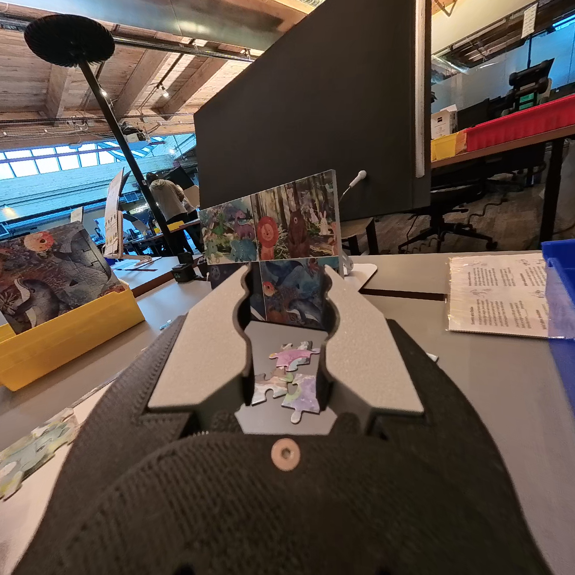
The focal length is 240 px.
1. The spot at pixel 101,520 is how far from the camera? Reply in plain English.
Roughly 4.1 cm from the viewpoint.
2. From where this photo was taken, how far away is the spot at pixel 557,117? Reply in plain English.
It's roughly 99.3 cm from the lens.
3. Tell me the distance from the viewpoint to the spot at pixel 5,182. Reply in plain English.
Somewhere near 481.3 cm.
